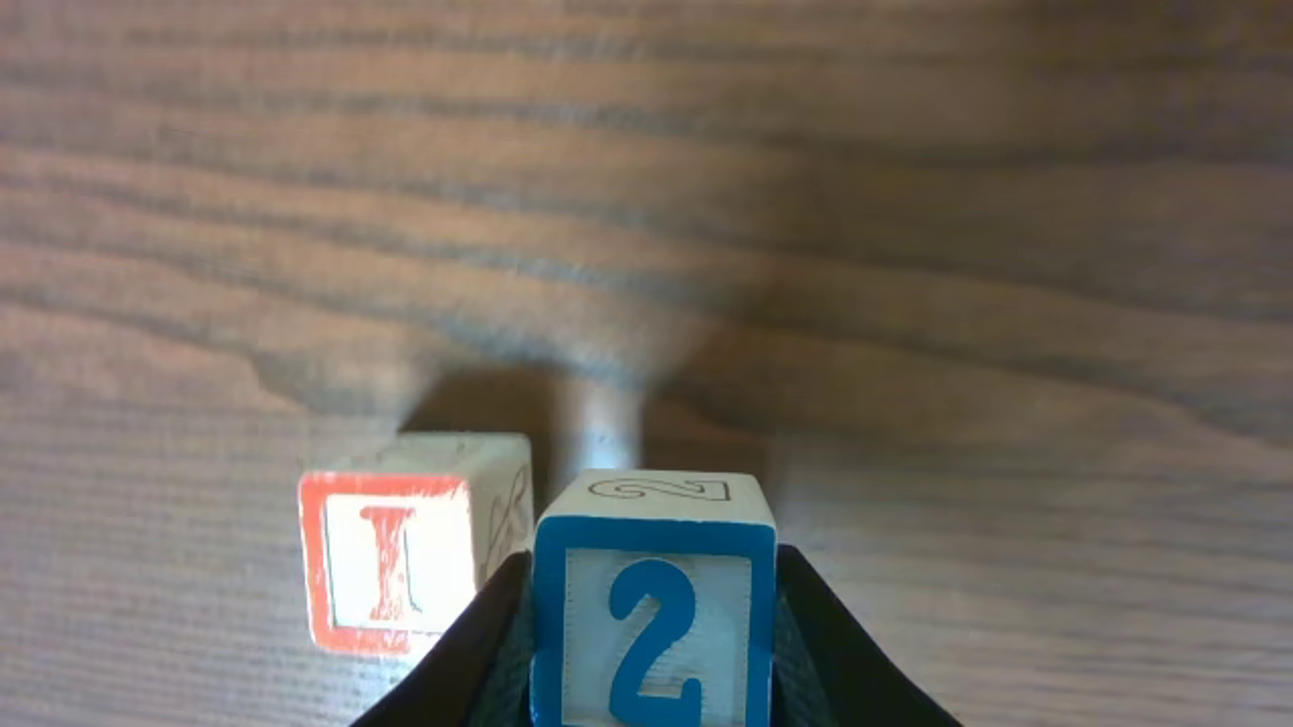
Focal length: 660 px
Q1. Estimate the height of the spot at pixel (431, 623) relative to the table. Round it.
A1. ~3 cm.

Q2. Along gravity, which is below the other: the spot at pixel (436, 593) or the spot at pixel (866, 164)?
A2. The spot at pixel (866, 164).

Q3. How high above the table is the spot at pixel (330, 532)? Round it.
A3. ~3 cm.

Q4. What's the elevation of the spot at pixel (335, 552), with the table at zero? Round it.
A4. ~3 cm.

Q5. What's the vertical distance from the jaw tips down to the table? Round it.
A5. ~3 cm.

